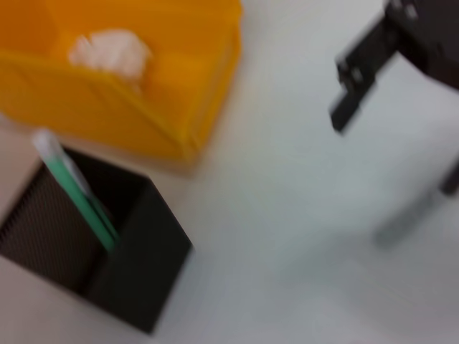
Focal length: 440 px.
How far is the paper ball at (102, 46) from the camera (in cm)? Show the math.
True size: about 6.2 cm
Opposite edges: (77, 39), (147, 61)
Size in the image = sqrt((147 - 77)^2 + (61 - 39)^2) = 73 px
Distance = focal length * true size / size in the image = 440 * 6.2 / 73 = 37.4 cm
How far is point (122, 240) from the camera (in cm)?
23.4
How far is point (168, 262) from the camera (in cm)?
30.2
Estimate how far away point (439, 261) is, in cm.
30.8
